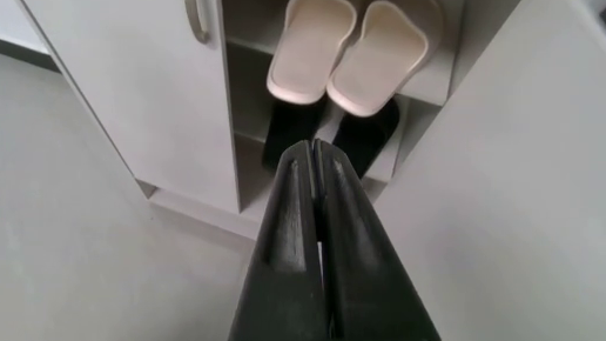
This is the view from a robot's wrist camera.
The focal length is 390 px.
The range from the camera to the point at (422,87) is 500 millimetres.
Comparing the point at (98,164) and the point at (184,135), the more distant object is the point at (98,164).
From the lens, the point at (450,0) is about 538 millimetres away.
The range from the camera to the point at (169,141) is 686 millimetres.
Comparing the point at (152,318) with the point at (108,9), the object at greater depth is the point at (152,318).
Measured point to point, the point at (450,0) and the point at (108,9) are 450 millimetres apart.
